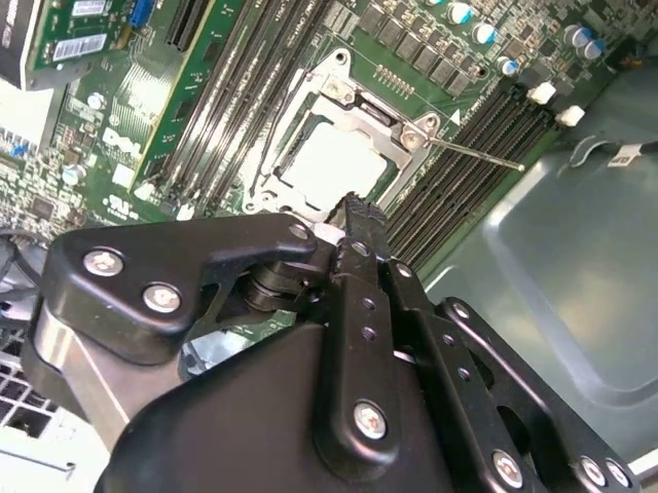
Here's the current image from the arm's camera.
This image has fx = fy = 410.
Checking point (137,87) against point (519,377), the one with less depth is point (519,377).
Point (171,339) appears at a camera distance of 2.6 in.
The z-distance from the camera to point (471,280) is 9.0 in.
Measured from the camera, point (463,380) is 3.2 in away.
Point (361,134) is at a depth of 8.1 in.
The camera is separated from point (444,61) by 7.4 in.
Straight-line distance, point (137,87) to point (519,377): 8.1 in.
